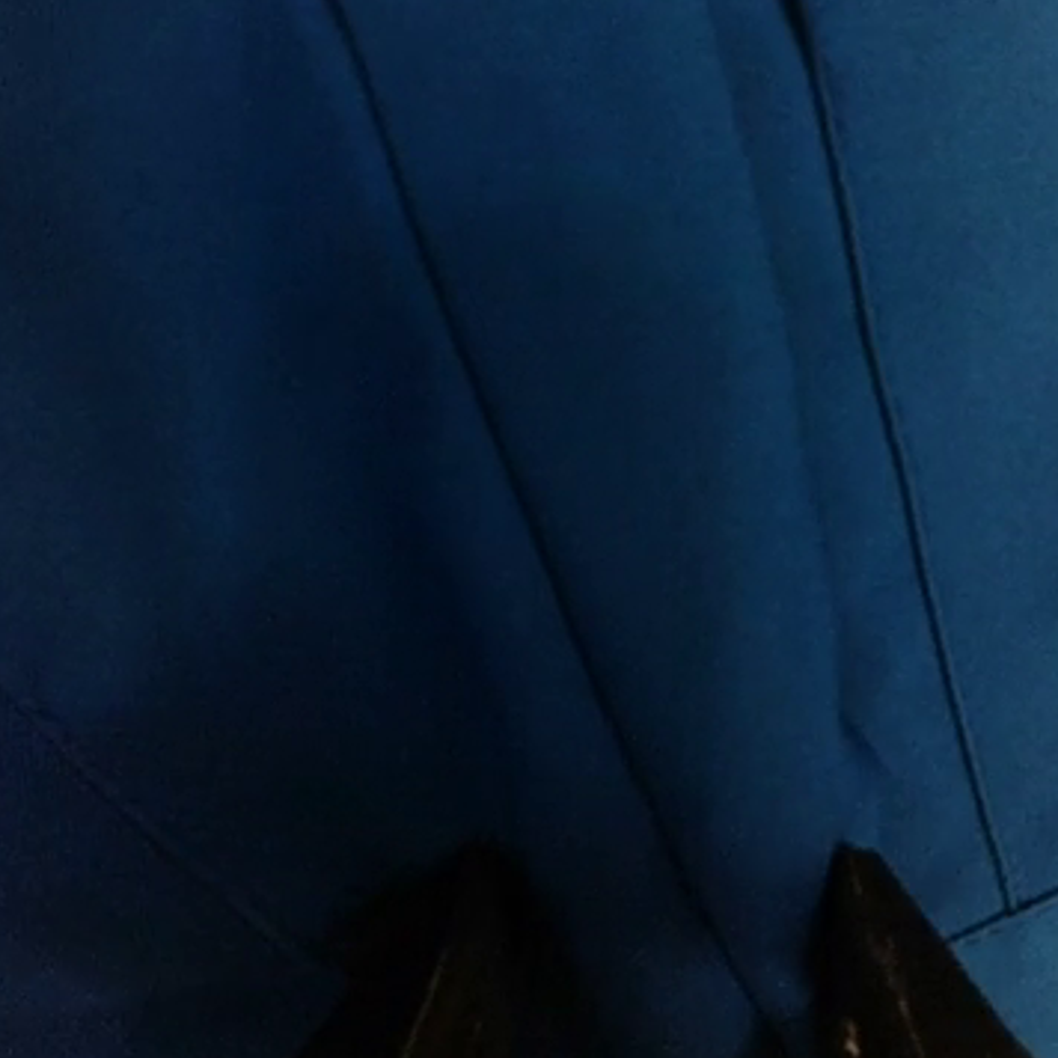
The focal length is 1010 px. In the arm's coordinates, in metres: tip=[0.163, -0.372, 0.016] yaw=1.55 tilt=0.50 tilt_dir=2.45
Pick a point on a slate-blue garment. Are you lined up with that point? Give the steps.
Slate-blue garment: pixel (450, 283)
Where the gripper would land: (665, 894)
Offset right in the picture ~ -0.019 m
Offset up in the picture ~ 0.061 m
Picture right, in the arm's axes = (cos(yaw), sin(yaw)) = (cos(1.55), sin(1.55)) = (0.021, 1.000)
Picture up, in the arm's axes = (-sin(yaw), cos(yaw)) = (-1.000, 0.021)
Move = offset right * picture right + offset up * picture up = -0.019 * (0.021, 1.000) + 0.061 * (-1.000, 0.021) = (-0.061, -0.018) m
Goal = tip + move = (0.163, -0.372) + (-0.061, -0.018) = (0.102, -0.390) m
Length of the move = sqrt((-0.061)**2 + (-0.018)**2) = 0.064 m
Lined up (within 0.02 m)? 0.064 >= 0.02, so no
